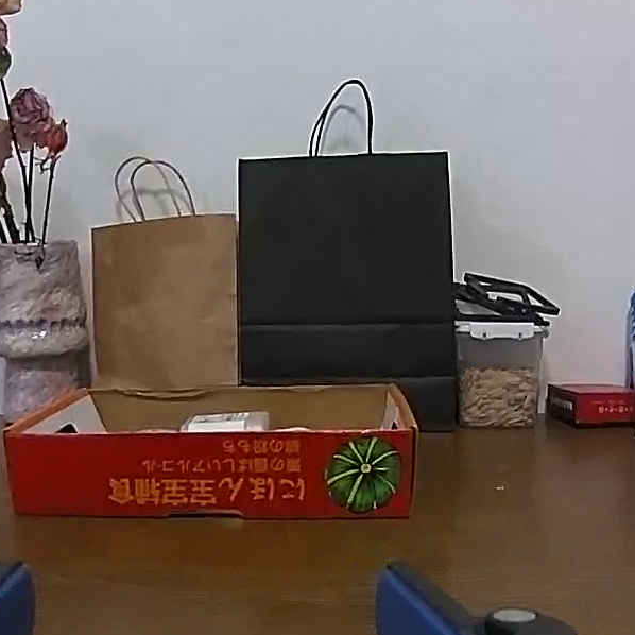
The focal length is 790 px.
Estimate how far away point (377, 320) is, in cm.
90.2
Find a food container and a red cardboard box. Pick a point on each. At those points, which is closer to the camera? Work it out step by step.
Food container: at (497, 354), depth: about 88.9 cm
Red cardboard box: at (338, 449), depth: about 59.3 cm
Compare the depths: 59.3 < 88.9
Answer: red cardboard box
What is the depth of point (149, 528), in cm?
60.6
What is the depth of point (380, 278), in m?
0.894
